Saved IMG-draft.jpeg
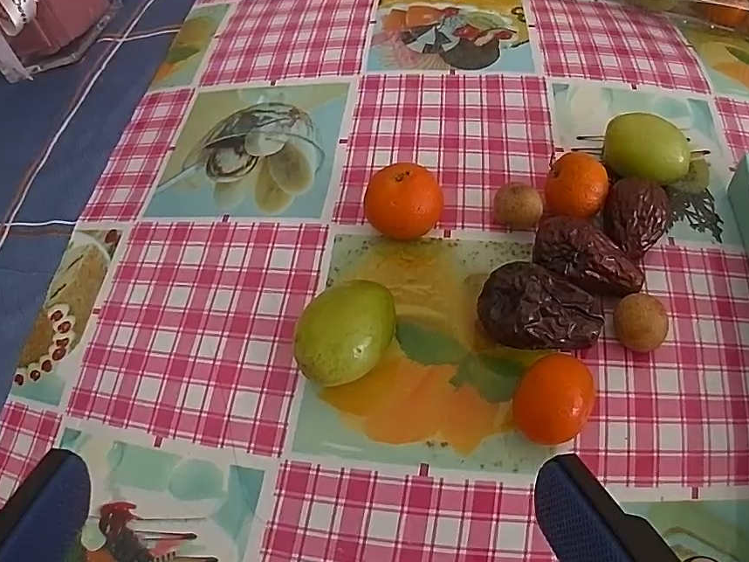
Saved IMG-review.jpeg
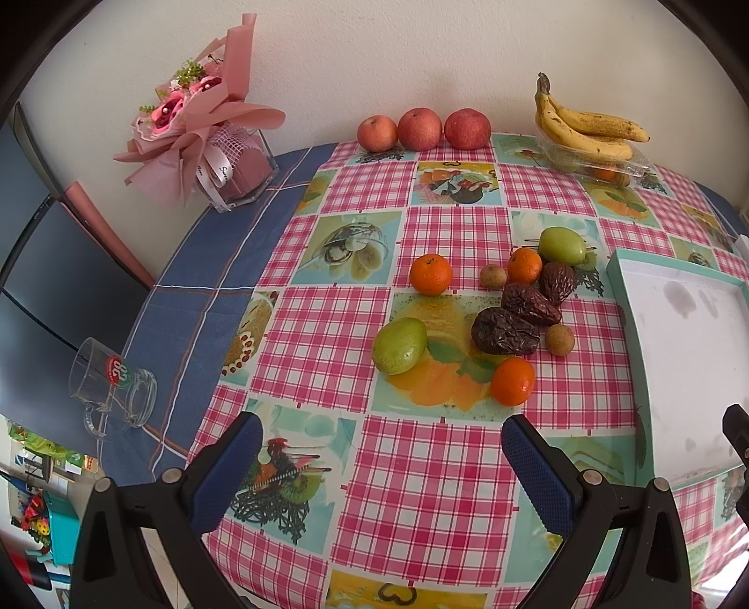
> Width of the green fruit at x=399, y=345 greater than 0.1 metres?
Nope
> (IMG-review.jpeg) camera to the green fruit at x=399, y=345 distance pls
The distance between the lens and the green fruit at x=399, y=345 is 0.213 metres.
